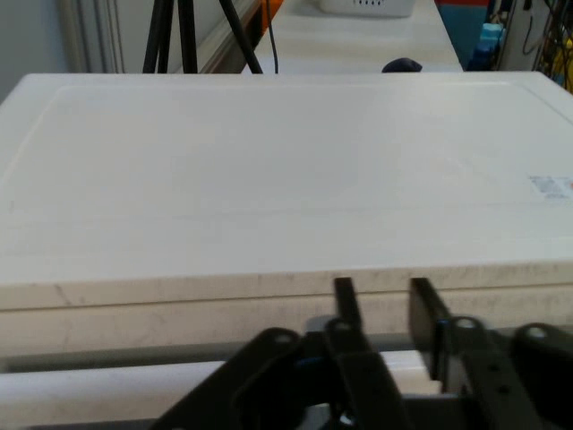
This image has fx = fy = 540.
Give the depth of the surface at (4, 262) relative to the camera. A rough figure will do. 28 centimeters
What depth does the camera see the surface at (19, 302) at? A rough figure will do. 27 centimeters
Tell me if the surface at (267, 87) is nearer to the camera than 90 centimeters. yes
